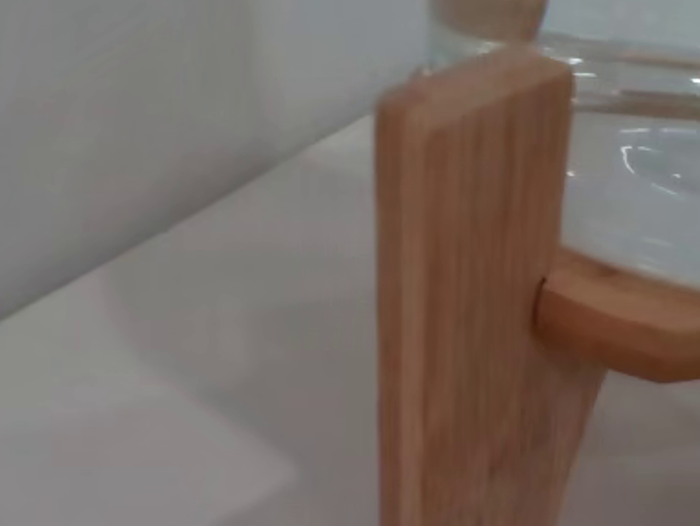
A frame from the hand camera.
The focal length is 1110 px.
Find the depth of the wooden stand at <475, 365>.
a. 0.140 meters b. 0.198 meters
b.
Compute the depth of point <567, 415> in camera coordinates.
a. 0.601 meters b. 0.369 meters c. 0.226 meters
c.
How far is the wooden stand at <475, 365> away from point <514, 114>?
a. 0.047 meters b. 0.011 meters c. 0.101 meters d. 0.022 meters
a.
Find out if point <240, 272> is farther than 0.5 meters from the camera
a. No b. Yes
a.
